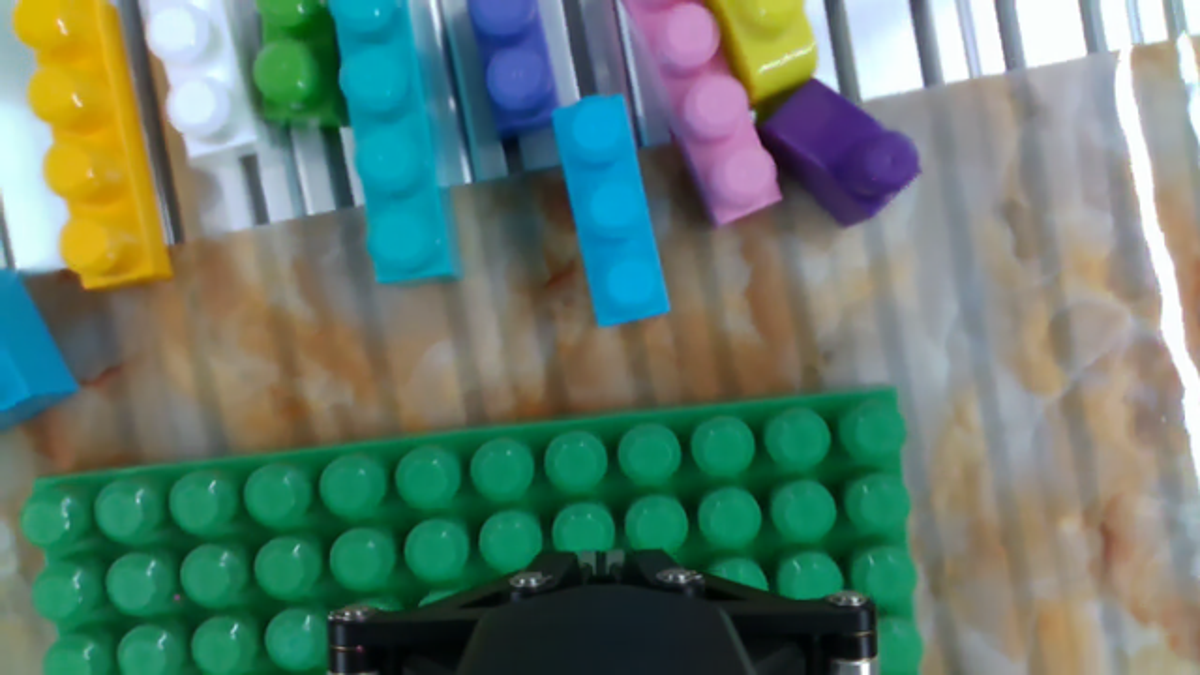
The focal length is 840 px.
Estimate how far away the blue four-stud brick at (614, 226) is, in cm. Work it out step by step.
Actual span ≈ 9.2 cm
Edge pixels: (586, 100), (635, 320)
Apparent span = √((635 − 586)² + (320 − 100)²) = 225 px
Depth = focal length × actual span ÷ apparent span = 840 × 9.2 ÷ 225 = 34.3 cm
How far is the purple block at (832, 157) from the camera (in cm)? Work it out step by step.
Actual span ≈ 4.1 cm
Edge pixels: (805, 186), (871, 118)
Apparent span = √((871 − 805)² + (186 − 118)²) = 95 px
Depth = focal length × actual span ÷ apparent span = 840 × 4.1 ÷ 95 = 36.3 cm
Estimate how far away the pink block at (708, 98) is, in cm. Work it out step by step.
Actual span ≈ 3.2 cm
Edge pixels: (671, 113), (741, 85)
Apparent span = √((741 − 671)² + (113 − 85)²) = 75 px
Depth = focal length × actual span ÷ apparent span = 840 × 3.2 ÷ 75 = 35.8 cm
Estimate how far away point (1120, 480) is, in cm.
41.0
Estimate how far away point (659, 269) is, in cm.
35.9
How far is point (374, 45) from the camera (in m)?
0.349
